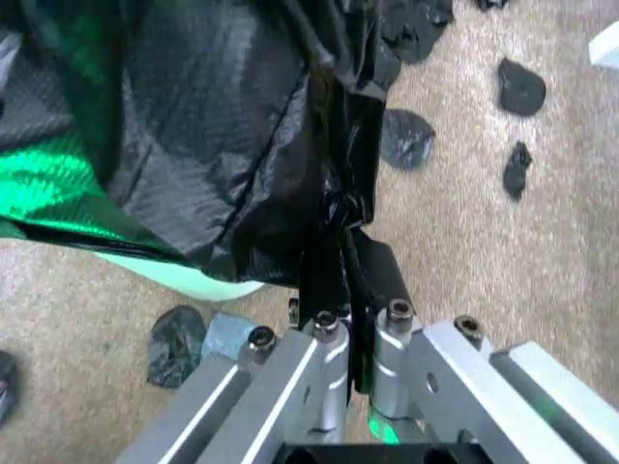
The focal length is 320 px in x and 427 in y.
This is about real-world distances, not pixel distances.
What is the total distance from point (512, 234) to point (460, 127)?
0.364ft

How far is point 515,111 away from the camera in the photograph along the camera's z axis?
37.8 centimetres

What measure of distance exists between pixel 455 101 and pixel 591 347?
0.243 m

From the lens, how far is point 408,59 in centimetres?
39.9

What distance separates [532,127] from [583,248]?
119 mm

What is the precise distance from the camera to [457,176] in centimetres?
35.9

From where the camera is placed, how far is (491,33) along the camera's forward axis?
0.409 metres

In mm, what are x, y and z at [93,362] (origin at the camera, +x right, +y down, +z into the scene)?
(-218, 99, 318)

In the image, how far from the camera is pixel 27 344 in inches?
12.80

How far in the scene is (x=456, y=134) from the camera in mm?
373

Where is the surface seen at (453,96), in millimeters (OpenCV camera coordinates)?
(184, -129, 387)

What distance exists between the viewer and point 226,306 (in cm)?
32.6

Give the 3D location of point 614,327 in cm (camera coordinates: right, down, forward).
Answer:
(31.2, 7.0, 31.1)

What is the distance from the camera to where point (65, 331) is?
12.90 inches

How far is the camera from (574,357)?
305mm

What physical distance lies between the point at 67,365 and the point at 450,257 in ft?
1.344

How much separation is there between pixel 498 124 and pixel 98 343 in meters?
0.490

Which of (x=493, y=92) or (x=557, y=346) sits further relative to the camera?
(x=493, y=92)

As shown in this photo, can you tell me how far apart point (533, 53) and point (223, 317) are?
17.95 inches
